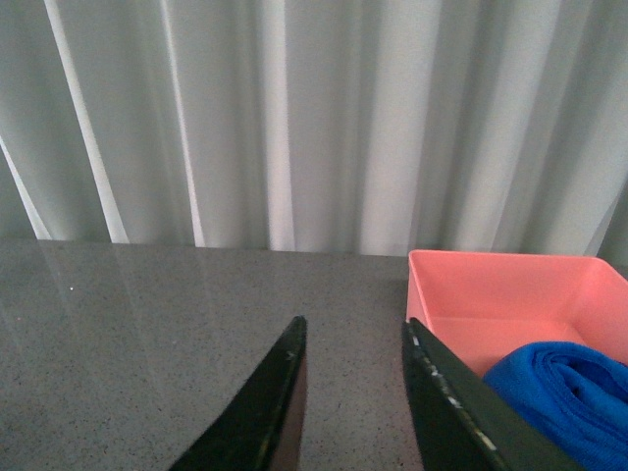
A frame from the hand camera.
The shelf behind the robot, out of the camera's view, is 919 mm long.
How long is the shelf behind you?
The shelf is 919 mm long.

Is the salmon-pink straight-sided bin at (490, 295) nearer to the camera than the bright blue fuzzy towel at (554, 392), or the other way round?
bright blue fuzzy towel

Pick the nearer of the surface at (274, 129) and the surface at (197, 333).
surface at (197, 333)

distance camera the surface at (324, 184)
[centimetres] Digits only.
66.3

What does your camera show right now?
It shows a salmon-pink bin with a bright blue cloth in it, on a dark grey speckled surface in front of pale curtains, with two dark gripper fingers at the bottom.

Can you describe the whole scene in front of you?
A dark grey, speckled surface stretches back to a pale grey curtain hanging in folds. On the right is a salmon-pink bin with a bundled blue cloth inside, while the rest of the surface is mostly bare. The two dark fingers of my gripper reach in from the bottom edge.

